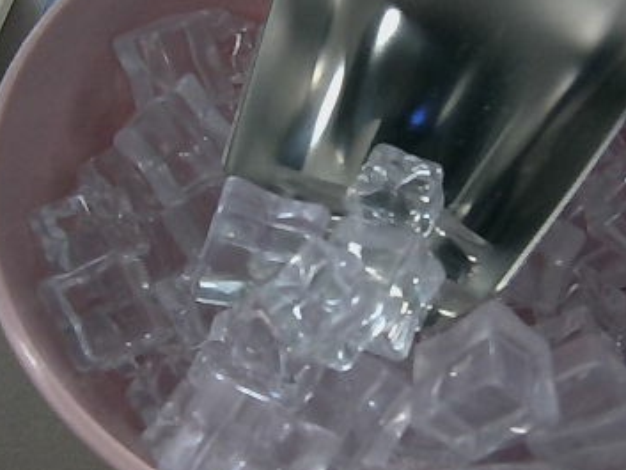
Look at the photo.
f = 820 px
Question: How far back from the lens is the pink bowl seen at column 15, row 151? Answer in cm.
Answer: Maybe 19.2 cm.

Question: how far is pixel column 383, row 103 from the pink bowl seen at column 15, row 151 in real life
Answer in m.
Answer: About 0.092 m, straight-line.

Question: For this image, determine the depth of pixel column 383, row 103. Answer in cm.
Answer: Depth: 21.5 cm.

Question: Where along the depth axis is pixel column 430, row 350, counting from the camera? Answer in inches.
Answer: Maybe 7.4 in.

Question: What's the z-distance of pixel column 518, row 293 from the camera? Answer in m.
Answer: It's about 0.199 m away.

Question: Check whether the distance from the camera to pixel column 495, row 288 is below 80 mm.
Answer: no

